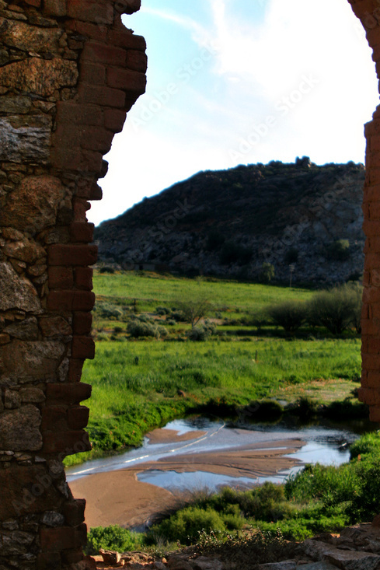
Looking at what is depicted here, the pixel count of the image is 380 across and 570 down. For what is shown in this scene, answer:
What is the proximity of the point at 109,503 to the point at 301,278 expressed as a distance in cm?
5182

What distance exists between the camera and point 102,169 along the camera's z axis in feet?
12.3

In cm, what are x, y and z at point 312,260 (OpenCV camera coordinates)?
(1224, -240, 6230)

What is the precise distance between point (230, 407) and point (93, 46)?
14.7 m

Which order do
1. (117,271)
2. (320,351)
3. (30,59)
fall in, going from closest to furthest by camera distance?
1. (30,59)
2. (320,351)
3. (117,271)

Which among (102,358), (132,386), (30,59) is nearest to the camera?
(30,59)

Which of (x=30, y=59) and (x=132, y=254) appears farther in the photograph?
(x=132, y=254)

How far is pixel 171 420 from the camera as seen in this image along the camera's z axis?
16225mm

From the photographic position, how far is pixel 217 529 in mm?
8309

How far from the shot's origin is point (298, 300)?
38.2 metres

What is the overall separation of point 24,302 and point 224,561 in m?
2.33

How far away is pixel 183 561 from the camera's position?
14.4ft

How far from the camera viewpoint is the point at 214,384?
19031 mm

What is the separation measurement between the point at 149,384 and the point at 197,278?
3659cm

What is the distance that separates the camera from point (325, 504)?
369 inches

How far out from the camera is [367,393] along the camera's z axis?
5.02 m

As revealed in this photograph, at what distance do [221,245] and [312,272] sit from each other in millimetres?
10103

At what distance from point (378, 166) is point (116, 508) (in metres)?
7.28

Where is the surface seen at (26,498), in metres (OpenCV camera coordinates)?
(-0.89, 1.17, 3.57)

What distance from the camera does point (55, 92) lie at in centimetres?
360

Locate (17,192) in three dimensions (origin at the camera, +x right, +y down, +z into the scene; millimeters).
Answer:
(-968, -521, 3554)

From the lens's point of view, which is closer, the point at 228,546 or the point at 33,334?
the point at 33,334

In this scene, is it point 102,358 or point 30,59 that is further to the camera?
point 102,358
